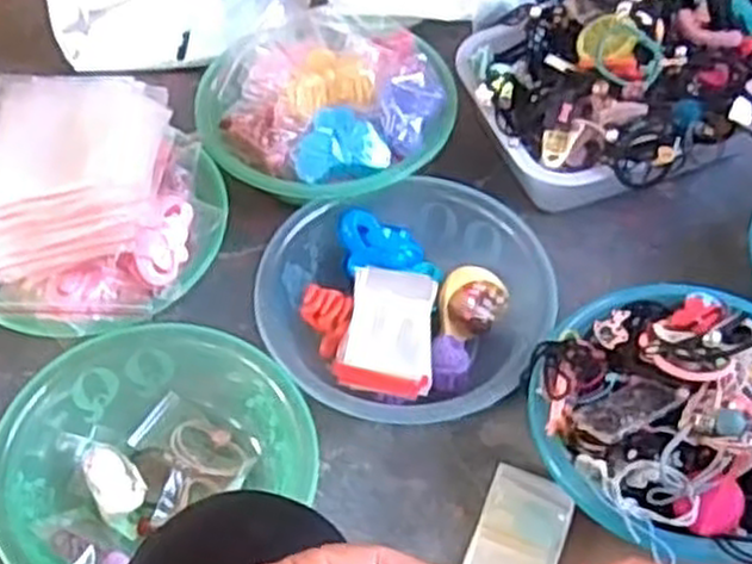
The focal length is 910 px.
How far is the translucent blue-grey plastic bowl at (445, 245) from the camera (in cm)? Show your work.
Endpoints: (251, 299), (558, 299)
Actual size: about 25.7 cm
Apparent size = 558 - 251 = 307 px
Distance = focal length * actual size / apparent size = 910 * 25.7 / 307 = 76.2 cm
